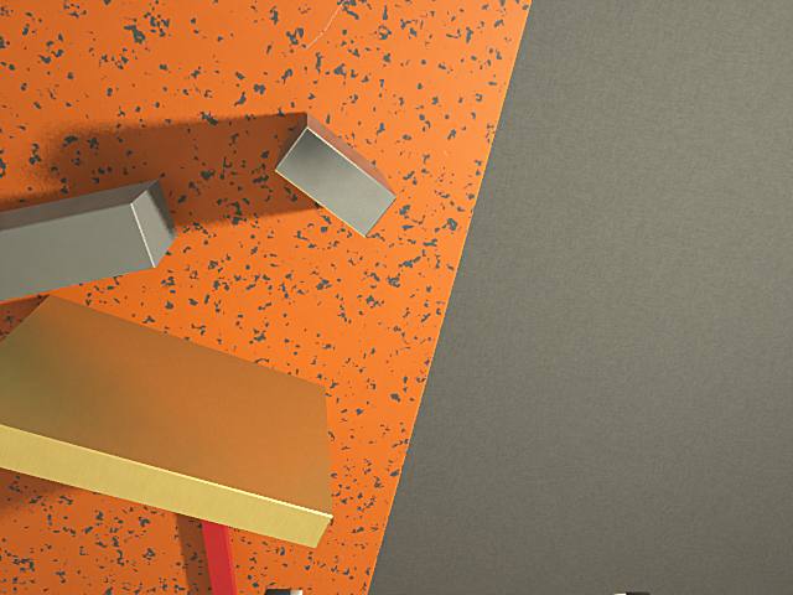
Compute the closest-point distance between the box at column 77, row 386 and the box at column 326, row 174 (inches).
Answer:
5.8
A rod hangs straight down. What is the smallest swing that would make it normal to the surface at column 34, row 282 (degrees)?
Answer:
0
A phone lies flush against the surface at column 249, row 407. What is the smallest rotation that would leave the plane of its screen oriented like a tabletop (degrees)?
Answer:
90
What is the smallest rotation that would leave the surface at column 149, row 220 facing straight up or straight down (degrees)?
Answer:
90
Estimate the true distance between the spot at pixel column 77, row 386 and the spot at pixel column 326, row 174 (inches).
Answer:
7.6
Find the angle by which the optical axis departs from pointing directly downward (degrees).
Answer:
23
